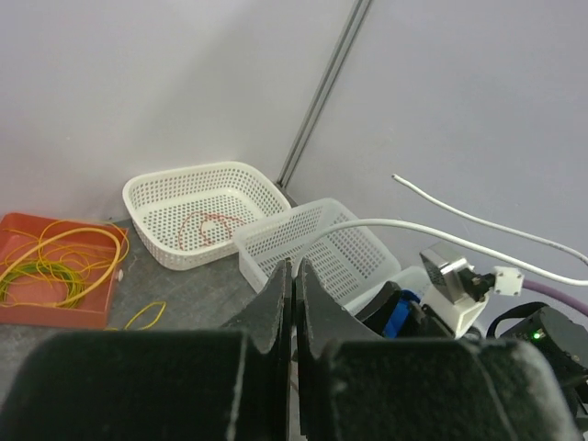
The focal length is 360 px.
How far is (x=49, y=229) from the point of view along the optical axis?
2.150 feet

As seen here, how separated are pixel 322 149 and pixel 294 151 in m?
0.096

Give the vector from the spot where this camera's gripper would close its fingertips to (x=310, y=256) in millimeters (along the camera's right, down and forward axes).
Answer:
(29, 68, 756)

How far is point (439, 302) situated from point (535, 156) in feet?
1.686

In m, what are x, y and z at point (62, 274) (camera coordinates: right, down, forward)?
(-0.417, 0.092, 0.626)

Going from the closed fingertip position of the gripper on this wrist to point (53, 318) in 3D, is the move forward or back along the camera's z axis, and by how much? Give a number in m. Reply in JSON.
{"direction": "forward", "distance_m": 0.406}

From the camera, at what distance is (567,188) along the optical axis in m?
0.647

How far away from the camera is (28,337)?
54.9 centimetres

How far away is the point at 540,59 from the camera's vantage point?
0.627 metres

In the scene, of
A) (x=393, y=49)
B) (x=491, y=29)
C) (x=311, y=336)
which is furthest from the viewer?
(x=393, y=49)

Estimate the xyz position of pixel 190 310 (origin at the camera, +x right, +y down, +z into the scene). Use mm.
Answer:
(-207, 170, 686)

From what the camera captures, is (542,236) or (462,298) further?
(542,236)

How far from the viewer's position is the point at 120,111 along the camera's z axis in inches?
25.16

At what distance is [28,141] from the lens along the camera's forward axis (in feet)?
1.874

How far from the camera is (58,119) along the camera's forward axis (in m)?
0.579

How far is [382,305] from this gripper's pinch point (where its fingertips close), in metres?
0.221

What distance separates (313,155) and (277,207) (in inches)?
8.59

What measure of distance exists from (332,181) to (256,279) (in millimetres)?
408

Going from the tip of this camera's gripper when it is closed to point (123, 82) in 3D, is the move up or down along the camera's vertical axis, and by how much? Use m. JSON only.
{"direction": "up", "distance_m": 0.256}

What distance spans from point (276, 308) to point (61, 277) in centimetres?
67.8

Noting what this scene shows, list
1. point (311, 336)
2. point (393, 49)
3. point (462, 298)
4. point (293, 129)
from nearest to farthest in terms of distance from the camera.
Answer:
1. point (311, 336)
2. point (462, 298)
3. point (393, 49)
4. point (293, 129)

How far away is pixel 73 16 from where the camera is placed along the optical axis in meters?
0.495

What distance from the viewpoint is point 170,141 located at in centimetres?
75.8

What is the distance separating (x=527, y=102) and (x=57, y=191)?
88.8 centimetres

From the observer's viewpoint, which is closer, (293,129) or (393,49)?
(393,49)

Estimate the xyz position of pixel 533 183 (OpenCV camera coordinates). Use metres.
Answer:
(0.447, -0.074, 0.681)
